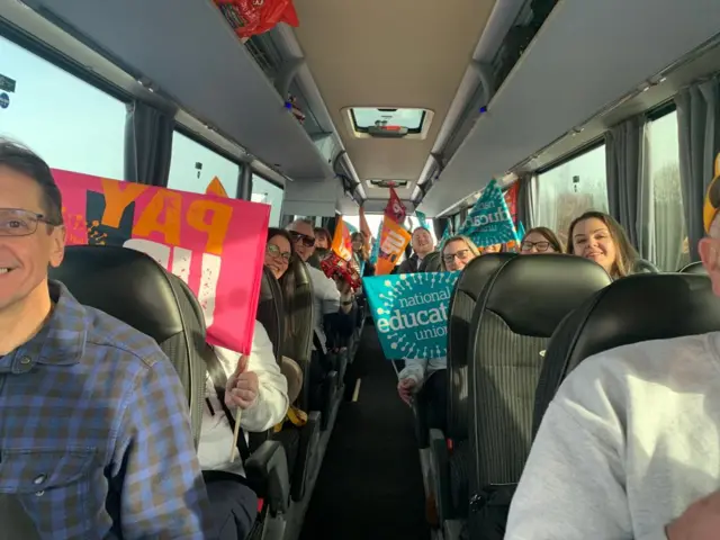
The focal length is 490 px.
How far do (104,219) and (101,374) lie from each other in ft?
2.68

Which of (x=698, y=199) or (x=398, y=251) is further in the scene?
(x=398, y=251)

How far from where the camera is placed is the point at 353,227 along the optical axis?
36.6 feet

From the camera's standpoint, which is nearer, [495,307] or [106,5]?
[495,307]

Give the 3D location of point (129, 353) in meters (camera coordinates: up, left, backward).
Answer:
(-0.19, 0.53, -1.13)

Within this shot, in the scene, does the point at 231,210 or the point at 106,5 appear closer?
the point at 231,210

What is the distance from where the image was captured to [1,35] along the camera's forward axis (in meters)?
2.61

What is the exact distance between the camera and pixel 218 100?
4.12 meters

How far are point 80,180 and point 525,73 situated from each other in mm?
3001

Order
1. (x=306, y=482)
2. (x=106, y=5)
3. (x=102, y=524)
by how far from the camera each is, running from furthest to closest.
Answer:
(x=306, y=482) → (x=106, y=5) → (x=102, y=524)

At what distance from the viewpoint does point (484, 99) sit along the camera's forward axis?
548cm

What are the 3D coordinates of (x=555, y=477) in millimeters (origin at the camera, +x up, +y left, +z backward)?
(-372, -350, -882)

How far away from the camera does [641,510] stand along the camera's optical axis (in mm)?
838

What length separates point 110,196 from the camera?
1.73m

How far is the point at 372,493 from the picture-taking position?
3285 millimetres

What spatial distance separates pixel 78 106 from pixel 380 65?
2.94 metres

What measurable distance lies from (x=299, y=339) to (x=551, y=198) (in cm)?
517

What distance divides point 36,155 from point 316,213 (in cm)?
814

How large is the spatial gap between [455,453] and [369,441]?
1.81m

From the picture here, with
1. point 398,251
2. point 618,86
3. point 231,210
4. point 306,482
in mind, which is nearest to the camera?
point 231,210

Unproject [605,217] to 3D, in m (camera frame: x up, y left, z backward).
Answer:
(0.33, -1.54, -3.07)

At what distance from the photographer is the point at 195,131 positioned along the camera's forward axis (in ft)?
16.0

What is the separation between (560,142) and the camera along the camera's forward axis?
527cm
